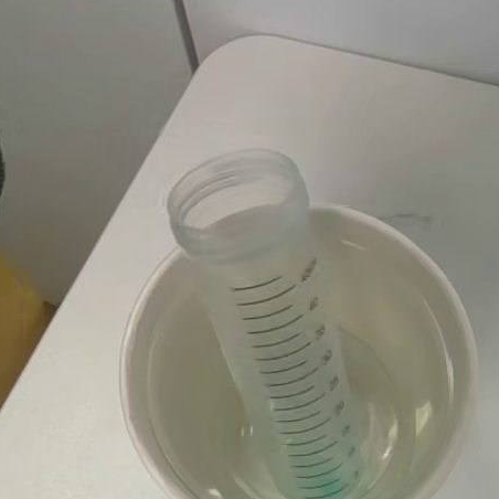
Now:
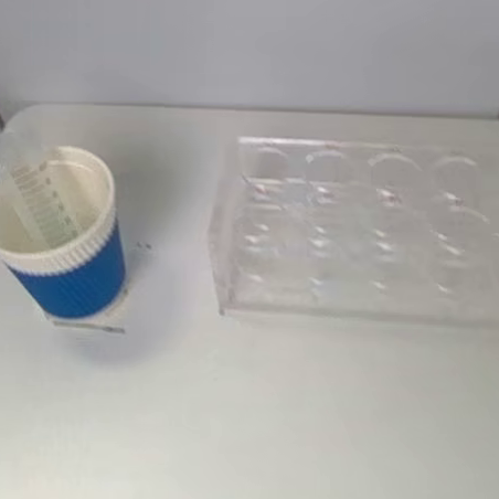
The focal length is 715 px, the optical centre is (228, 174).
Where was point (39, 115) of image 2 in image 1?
[236, 48]
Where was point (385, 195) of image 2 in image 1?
out of view
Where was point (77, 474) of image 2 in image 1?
out of view
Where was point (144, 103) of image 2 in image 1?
[423, 58]
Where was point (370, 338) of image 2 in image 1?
out of view
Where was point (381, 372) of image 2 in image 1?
out of view
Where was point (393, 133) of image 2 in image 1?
out of view
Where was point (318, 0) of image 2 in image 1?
out of view
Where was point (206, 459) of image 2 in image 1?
out of view
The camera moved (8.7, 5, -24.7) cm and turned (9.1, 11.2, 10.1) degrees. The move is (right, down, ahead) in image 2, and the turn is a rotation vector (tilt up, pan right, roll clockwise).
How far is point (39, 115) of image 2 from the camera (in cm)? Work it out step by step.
Match in image 1: (236, 48)
Lens distortion: small
Without the rotation = (236, 48) rotated by (-9.1, -11.2, -10.1) degrees = (84, 174)
Shift in y = 174 − 115 = 59 px
Pixels from centre = 174 − 174 = 0 px
Depth = (focal length × move down − pixels from centre × move ahead) / shift = (715 × 5 − 0 × (-24.7)) / 59 = (3575 − 0) / 59 = 3575 / 59 = 60.6 cm
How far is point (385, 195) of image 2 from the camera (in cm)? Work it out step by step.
Match in image 1: out of view, so can't triangulate
Estimated depth ≈ 48.4 cm
